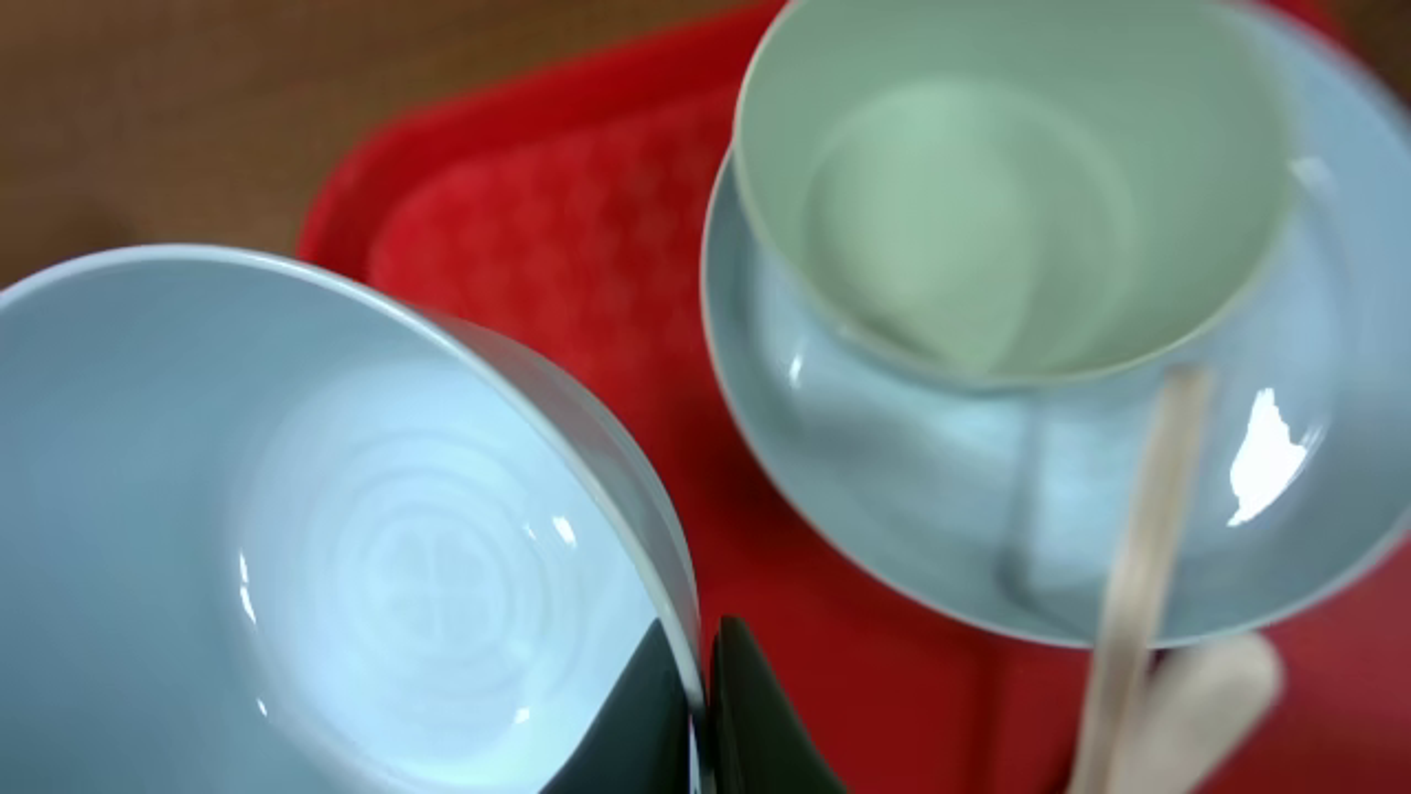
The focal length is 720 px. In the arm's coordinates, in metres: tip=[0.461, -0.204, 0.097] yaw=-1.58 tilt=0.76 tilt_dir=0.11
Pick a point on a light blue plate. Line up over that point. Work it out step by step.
Light blue plate: pixel (962, 488)
Going straight down, the gripper lands at: (740, 637)
Gap right in the picture: about 0.057 m
Gap up in the picture: about 0.038 m
Picture right, in the arm's axes = (cos(yaw), sin(yaw)) = (cos(-1.58), sin(-1.58)) = (-0.009, -1.000)
Picture up, in the arm's axes = (-sin(yaw), cos(yaw)) = (1.000, -0.009)
Move = gap right * picture right + gap up * picture up = 0.057 * (-0.009, -1.000) + 0.038 * (1.000, -0.009) = (0.037, -0.057) m
Target = tip + move = (0.461, -0.204) + (0.037, -0.057) = (0.498, -0.261) m
Length of the move = sqrt(0.037^2 + (-0.057)^2) = 0.068 m
Lined up to begin with (within 0.02 m)? 0.068 >= 0.02, so no
